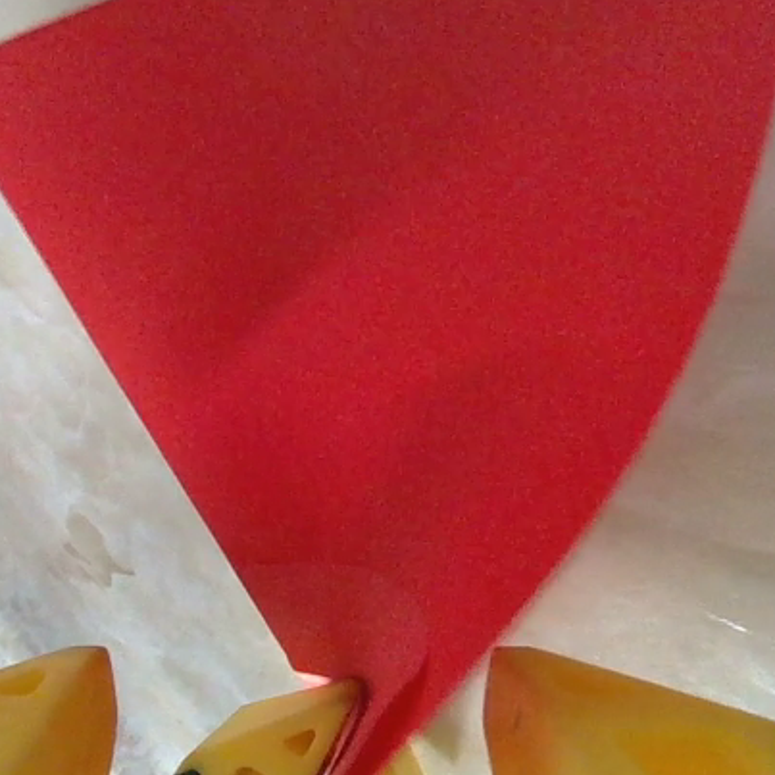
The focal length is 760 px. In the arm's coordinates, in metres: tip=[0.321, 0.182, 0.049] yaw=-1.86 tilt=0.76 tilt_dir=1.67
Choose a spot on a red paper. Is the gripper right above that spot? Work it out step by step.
Red paper: pixel (379, 199)
Where the gripper would land: (455, 518)
Offset right in the image ~ -0.018 m
Offset up in the image ~ 0.047 m
Image right, in the arm's axes = (cos(yaw), sin(yaw)) = (cos(-1.86), sin(-1.86)) = (-0.285, -0.958)
Image up, in the arm's axes = (-sin(yaw), cos(yaw)) = (0.958, -0.285)
Move = offset right * image right + offset up * image up = -0.018 * (-0.285, -0.958) + 0.047 * (0.958, -0.285) = (0.050, 0.004) m
New position = tip + move = (0.321, 0.182) + (0.050, 0.004) = (0.371, 0.186) m
Length of the move = sqrt(0.050**2 + 0.004**2) = 0.050 m
Lined up (within 0.02 m)? 0.050 >= 0.02, so no
